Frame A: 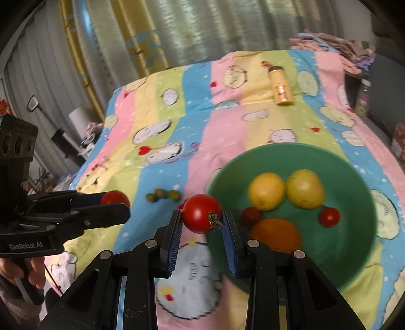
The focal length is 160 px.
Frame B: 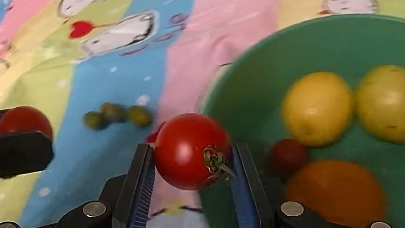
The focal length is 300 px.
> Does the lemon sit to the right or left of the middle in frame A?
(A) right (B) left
A
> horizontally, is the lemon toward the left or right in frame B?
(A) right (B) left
A
